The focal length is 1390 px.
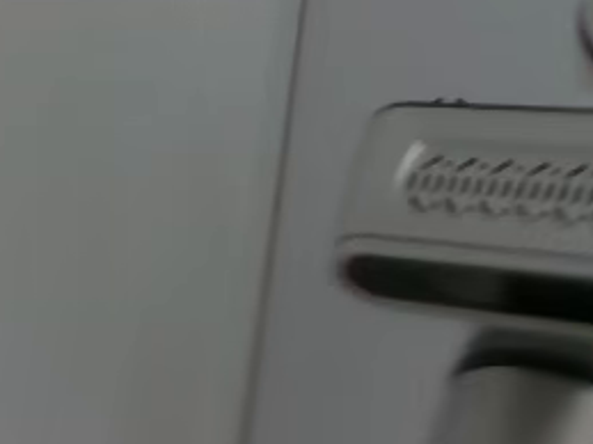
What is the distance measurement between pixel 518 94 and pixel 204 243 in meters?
0.205

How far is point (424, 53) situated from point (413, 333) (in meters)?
0.172

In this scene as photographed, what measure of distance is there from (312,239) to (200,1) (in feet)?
0.572

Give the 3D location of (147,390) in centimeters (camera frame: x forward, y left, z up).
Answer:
(79.6, 8.5, -9.7)

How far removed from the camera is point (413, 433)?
2.802ft

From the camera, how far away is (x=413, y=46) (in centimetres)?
88.4

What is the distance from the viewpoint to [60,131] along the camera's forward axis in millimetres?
703

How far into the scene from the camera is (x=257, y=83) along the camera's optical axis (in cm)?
87.3

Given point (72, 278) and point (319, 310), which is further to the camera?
point (319, 310)

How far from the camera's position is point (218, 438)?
34.37 inches

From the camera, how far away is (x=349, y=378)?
0.875m

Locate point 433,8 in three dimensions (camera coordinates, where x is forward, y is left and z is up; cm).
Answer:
(88.2, -8.3, 13.1)

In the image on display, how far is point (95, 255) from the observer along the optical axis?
738 millimetres

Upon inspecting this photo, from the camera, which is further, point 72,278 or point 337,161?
point 337,161

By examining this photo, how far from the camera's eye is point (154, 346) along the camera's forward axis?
0.798 meters

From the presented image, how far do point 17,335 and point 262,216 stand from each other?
0.796ft

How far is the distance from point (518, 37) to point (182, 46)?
20.4cm

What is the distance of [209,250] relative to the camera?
33.10 inches

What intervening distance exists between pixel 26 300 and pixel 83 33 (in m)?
0.141

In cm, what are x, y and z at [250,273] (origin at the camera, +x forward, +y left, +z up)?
(88.4, 2.9, -3.3)
